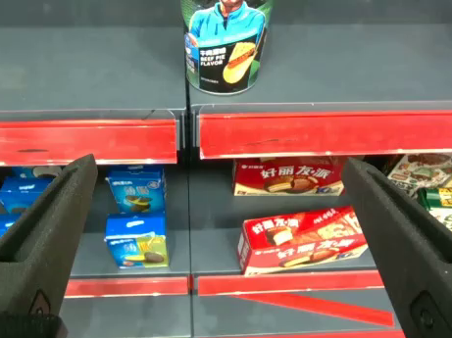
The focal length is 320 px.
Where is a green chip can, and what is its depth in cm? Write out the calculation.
Pixel: (226, 44)
Edge pixels: (184, 47), (263, 47)
Size in pixels = 263 - 184 = 79 px
Actual size: about 6.2 cm
Depth = focal length * actual size / size in pixels = 320 * 6.2 / 79 = 25.1 cm
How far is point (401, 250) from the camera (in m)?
0.088
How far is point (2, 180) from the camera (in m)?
0.638
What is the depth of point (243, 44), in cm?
24.4
